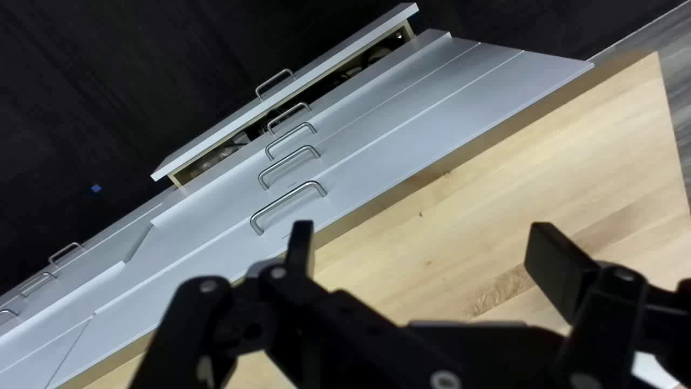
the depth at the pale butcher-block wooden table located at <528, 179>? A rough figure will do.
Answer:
0.41 m, roughly.
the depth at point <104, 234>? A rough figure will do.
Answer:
1.17 m, roughly.
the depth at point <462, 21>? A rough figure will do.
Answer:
1.18 m, roughly.
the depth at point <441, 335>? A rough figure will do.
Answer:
0.09 m, roughly.
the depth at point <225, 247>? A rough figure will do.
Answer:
0.56 m, roughly.
